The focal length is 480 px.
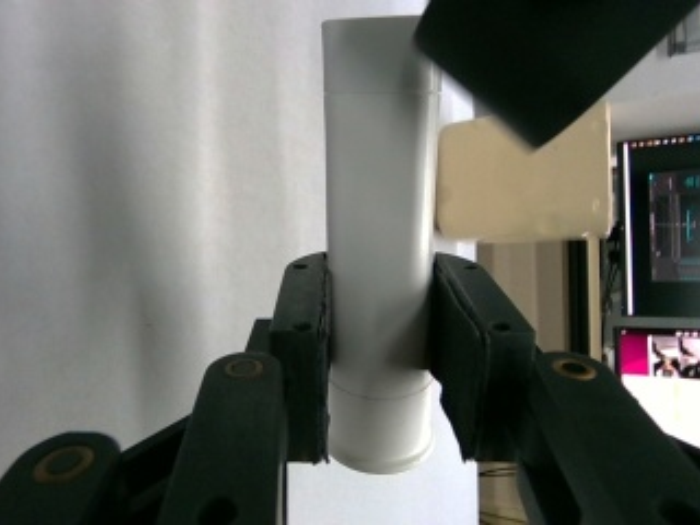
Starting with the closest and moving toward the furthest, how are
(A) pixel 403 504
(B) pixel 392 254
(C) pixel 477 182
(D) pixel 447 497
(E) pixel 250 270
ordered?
(B) pixel 392 254
(E) pixel 250 270
(A) pixel 403 504
(C) pixel 477 182
(D) pixel 447 497

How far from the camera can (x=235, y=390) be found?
0.211 ft

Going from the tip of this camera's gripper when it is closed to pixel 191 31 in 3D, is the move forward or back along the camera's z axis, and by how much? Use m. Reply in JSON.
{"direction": "forward", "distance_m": 0.020}

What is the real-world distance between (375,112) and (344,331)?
40 millimetres

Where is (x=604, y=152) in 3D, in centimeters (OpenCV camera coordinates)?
(14.8, -6.4, 27.8)

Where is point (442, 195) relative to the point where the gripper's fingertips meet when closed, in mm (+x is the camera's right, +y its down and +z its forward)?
(56, -51, 209)

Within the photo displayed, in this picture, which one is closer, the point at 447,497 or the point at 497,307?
the point at 497,307

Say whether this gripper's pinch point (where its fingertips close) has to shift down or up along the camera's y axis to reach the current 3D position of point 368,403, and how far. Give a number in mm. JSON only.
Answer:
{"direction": "down", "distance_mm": 21}

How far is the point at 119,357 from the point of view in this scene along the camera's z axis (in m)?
0.108

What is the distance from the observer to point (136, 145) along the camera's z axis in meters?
0.115

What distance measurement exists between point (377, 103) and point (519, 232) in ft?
0.820

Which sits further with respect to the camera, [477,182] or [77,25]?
[477,182]

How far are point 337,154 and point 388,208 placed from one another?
0.013m

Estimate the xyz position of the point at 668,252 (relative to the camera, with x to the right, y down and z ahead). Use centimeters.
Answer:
(114.0, -3.5, 171.5)

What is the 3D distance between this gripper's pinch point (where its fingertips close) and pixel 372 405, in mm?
30

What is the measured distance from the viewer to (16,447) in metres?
0.088

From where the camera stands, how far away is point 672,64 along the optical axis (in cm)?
137.6

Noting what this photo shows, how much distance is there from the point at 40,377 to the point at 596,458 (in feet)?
0.318

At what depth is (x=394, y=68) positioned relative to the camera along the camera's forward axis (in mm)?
75

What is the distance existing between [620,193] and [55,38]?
6.530 ft

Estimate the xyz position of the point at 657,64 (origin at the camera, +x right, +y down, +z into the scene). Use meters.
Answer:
(0.893, -0.576, 1.389)

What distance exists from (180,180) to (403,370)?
0.079 metres

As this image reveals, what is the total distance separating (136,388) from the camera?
113 millimetres

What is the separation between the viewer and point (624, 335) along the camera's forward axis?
176.3 centimetres

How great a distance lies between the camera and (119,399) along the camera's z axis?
10.8 cm

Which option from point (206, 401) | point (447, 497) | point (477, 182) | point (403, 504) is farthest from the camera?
point (447, 497)

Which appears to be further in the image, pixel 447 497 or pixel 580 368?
pixel 447 497
